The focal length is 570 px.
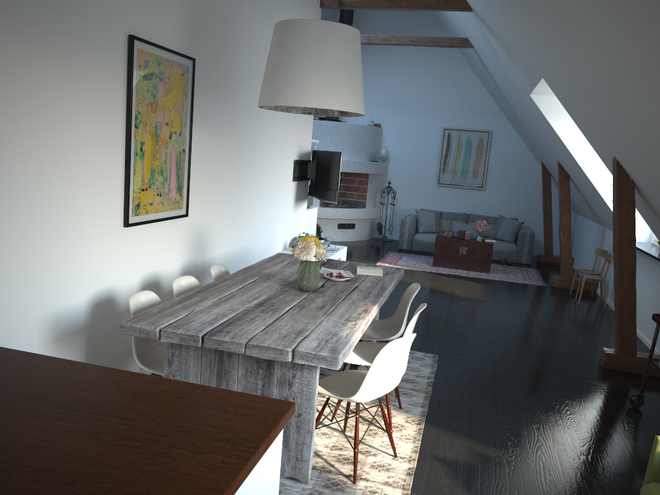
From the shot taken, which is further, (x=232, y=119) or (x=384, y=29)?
(x=384, y=29)

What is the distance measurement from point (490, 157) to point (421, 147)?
1.40 m

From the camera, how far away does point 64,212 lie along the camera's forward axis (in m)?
3.11

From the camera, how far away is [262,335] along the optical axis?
9.25 ft

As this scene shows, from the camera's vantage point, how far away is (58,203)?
10.1ft

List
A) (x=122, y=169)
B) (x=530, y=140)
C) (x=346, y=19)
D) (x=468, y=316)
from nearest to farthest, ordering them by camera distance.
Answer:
(x=122, y=169) < (x=468, y=316) < (x=530, y=140) < (x=346, y=19)

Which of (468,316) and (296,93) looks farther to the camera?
(468,316)

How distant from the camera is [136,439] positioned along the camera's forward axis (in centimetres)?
150

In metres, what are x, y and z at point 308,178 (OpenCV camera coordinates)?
(-0.28, -0.90, 7.50)

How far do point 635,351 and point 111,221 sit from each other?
175 inches

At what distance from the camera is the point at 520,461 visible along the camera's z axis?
337 cm

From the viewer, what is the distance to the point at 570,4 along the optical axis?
11.2 ft

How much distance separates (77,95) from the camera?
3.10 m

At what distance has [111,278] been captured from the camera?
3.60 metres

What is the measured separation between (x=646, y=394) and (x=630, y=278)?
38.7 inches

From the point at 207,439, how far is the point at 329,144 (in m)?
9.80

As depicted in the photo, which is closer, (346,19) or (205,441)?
(205,441)

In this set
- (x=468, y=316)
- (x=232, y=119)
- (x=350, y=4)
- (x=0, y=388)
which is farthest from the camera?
(x=350, y=4)

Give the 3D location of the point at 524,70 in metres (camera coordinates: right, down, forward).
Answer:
(2.10, -1.91, 6.16)

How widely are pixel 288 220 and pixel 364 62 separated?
242 inches

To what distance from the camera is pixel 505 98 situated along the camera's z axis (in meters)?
9.34

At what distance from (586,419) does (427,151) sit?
8.40 meters

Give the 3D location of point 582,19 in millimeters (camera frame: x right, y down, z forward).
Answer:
(1495, -1350, 3377)
